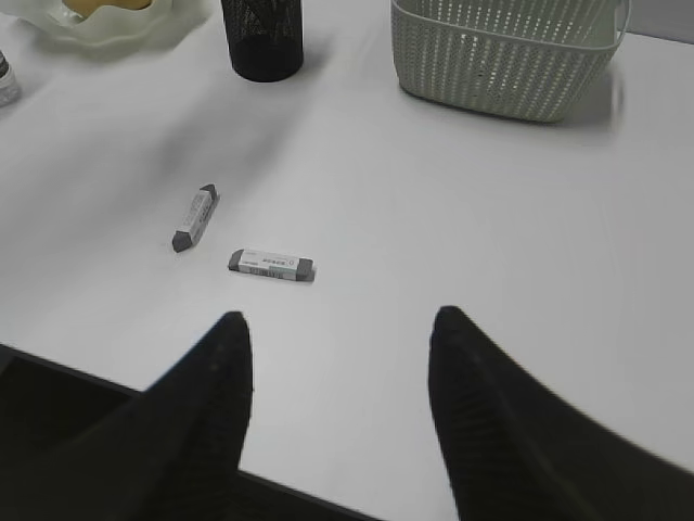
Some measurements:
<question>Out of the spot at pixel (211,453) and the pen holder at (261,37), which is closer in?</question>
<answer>the spot at pixel (211,453)</answer>
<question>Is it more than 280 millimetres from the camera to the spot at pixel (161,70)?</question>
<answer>yes</answer>
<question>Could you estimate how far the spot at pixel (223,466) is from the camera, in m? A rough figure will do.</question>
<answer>about 0.10 metres</answer>
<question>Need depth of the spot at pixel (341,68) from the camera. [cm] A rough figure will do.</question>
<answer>about 54 centimetres</answer>
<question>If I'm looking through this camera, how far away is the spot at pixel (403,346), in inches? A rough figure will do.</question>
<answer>about 14 inches</answer>
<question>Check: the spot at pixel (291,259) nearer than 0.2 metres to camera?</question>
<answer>no</answer>
